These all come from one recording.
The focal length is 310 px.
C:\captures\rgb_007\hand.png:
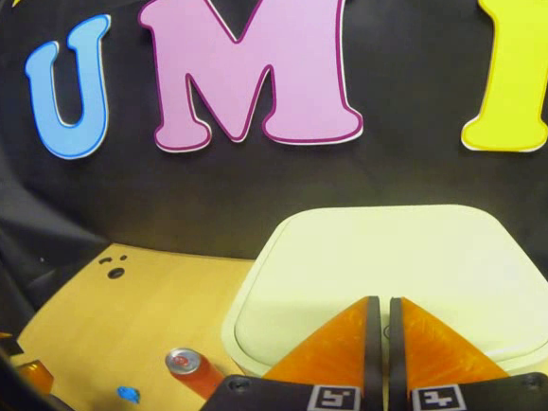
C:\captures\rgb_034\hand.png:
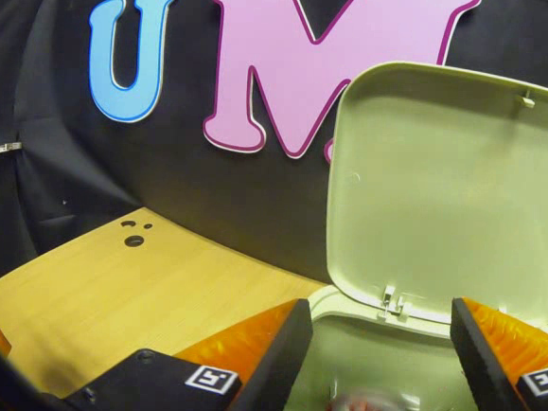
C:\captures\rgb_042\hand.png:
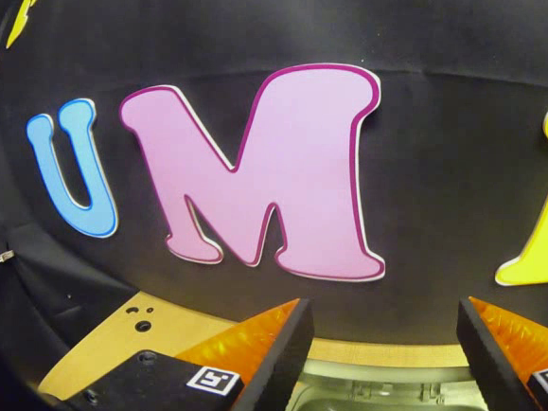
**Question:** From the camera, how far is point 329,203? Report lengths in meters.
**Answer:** 0.336 m

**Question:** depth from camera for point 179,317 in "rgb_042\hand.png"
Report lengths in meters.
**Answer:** 0.816 m

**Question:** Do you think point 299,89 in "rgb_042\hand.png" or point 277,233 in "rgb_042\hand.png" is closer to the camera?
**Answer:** Point 299,89 in "rgb_042\hand.png"

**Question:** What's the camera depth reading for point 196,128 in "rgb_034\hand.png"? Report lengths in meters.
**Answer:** 0.485 m

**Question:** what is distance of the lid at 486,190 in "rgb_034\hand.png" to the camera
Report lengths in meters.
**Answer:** 0.125 m

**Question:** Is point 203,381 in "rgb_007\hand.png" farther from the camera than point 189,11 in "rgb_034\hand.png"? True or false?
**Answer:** False

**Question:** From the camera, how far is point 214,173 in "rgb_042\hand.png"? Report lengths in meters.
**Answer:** 0.376 m

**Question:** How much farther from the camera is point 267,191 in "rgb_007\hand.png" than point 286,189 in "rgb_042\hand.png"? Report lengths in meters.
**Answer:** 0.183 m

